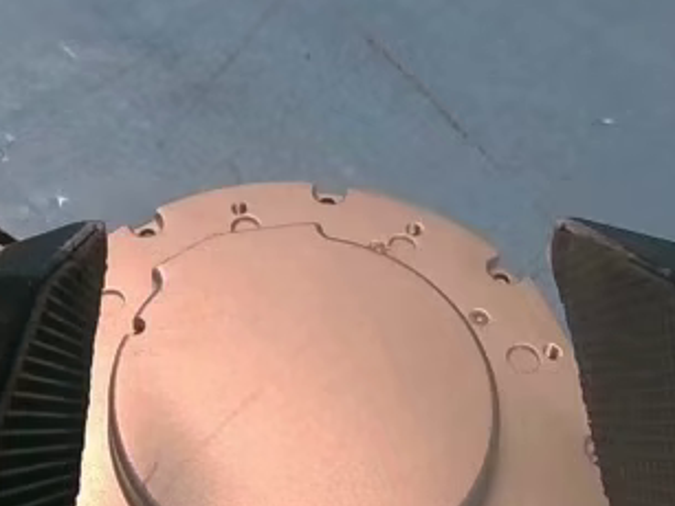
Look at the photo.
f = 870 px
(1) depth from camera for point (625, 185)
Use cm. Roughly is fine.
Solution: It's about 22cm away.
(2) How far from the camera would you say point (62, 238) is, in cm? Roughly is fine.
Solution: 10cm.
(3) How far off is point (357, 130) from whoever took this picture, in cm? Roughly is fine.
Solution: Roughly 23cm from the viewpoint.
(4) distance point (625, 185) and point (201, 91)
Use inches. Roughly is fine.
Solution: About 4in apart.
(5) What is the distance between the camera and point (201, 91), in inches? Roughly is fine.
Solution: That's 9in.
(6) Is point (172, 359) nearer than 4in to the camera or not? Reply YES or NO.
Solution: NO
